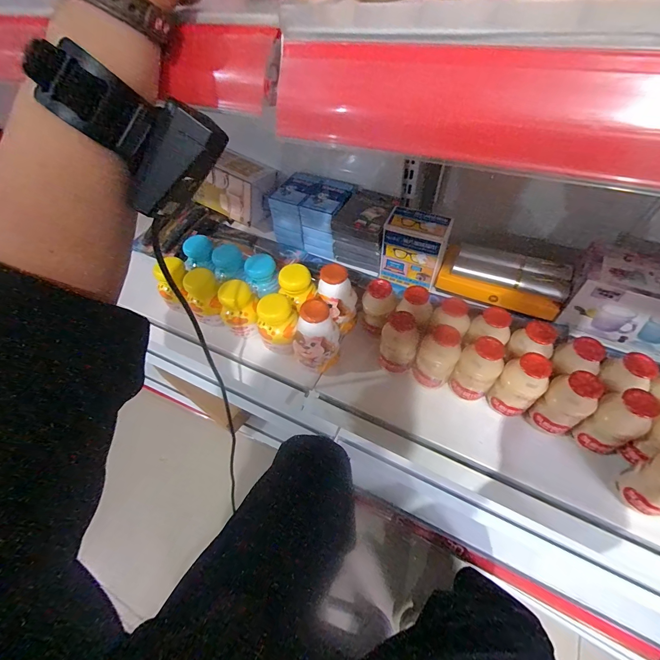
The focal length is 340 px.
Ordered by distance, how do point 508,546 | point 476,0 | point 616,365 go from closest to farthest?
point 476,0 < point 616,365 < point 508,546

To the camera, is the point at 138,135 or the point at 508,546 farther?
the point at 508,546

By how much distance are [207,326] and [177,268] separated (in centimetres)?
9.3

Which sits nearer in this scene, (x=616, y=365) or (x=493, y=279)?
(x=616, y=365)

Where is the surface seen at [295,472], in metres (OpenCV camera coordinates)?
(-0.060, 0.245, 0.586)

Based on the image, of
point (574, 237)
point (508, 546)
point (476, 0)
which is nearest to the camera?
point (476, 0)

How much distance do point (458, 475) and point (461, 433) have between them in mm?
254

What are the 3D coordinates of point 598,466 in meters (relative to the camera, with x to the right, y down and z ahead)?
(0.292, 0.148, 0.372)

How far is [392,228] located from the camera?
1.541 feet

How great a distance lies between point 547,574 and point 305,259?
874 millimetres

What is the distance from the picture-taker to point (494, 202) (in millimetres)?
570

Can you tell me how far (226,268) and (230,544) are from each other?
0.416 m

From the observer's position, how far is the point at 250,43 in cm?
18.9

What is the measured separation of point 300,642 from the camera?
0.481m

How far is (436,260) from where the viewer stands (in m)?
0.481

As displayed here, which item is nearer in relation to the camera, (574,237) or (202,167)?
(202,167)

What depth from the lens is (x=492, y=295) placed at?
0.496 metres

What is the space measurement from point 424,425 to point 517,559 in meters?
0.664

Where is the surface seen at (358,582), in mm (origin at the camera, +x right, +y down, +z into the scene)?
(77, 698, 940)

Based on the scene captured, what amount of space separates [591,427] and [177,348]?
554 millimetres

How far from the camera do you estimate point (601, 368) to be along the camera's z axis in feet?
1.214

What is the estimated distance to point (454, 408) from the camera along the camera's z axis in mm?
422

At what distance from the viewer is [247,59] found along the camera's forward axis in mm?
190
